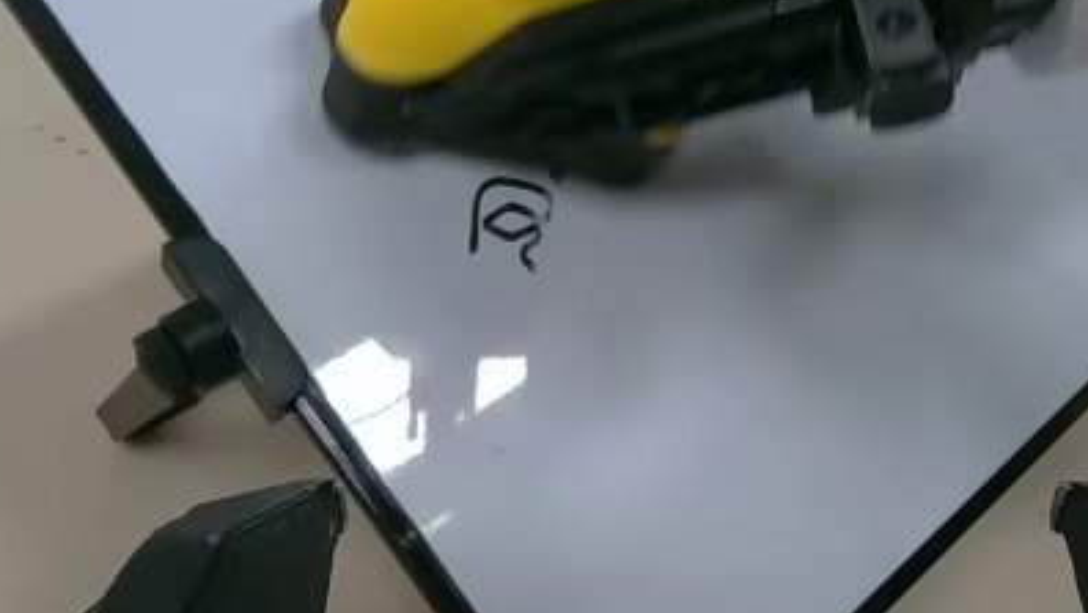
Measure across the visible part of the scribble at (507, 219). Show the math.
Physical span ≈ 1.4 cm
Endpoints: (473, 209), (541, 229)
Span in the image = sqrt((541 - 473)^2 + (229 - 209)^2) = 71 px
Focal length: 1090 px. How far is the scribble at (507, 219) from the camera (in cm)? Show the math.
Depth = focal length * physical span / span in the image = 1090 * 1.4 / 71 = 21.5 cm
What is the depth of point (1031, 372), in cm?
25.0
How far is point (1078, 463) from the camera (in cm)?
26.1
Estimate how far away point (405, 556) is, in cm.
18.5
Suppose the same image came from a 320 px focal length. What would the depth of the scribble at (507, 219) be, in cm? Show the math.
Depth = focal length * physical span / span in the image = 320 * 1.4 / 71 = 6.3 cm
